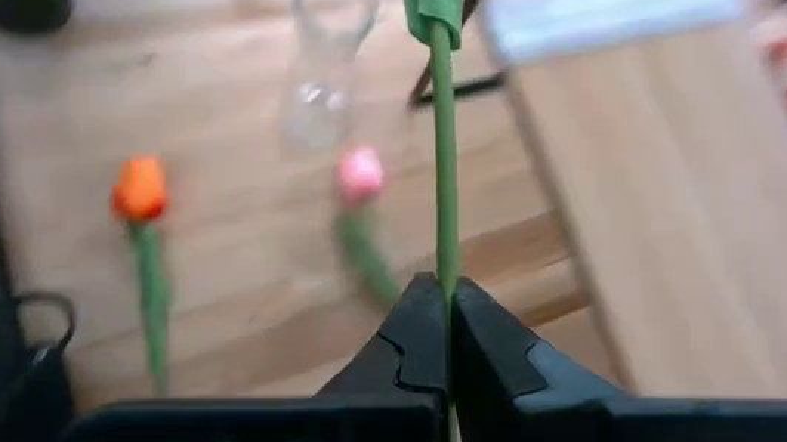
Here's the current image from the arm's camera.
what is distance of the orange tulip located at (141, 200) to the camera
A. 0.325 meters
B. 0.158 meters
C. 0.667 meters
A
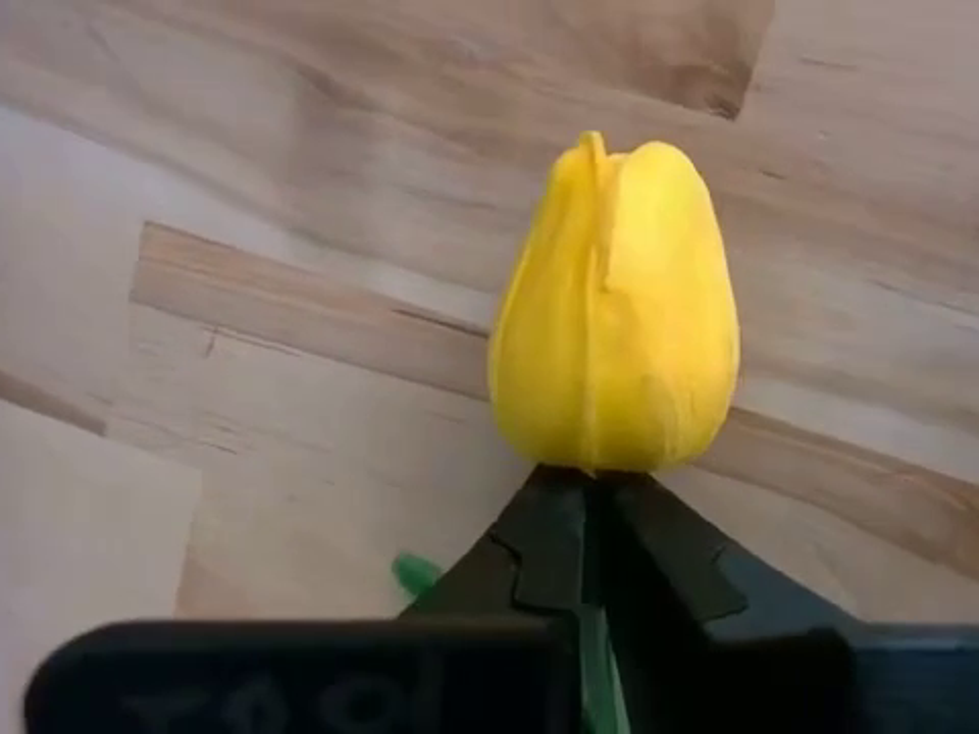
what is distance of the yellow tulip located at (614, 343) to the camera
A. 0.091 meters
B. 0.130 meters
A
